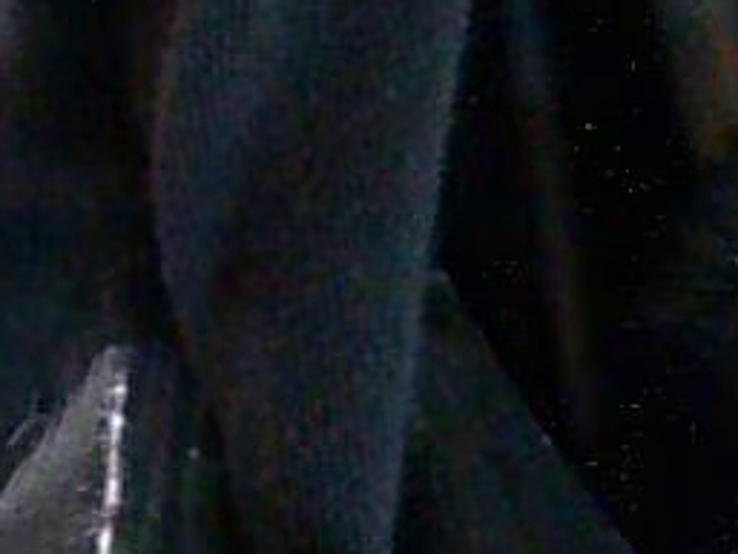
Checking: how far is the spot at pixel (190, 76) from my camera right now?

about 2.6 inches

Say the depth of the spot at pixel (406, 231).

about 2.5 inches

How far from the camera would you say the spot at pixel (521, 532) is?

about 2.5 inches

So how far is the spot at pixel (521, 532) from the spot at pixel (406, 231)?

about 0.7 inches

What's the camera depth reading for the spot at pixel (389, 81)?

about 2.5 inches

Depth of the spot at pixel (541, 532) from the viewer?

about 2.5 inches

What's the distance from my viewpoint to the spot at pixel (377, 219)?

about 2.4 inches

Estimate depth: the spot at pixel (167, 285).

about 2.7 inches

